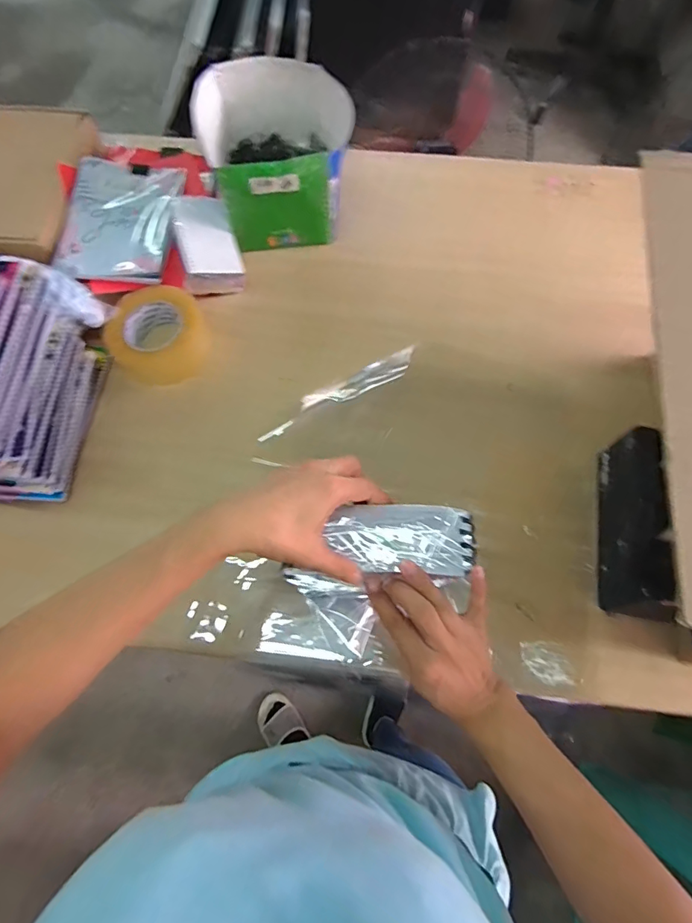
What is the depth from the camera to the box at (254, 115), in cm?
72.7
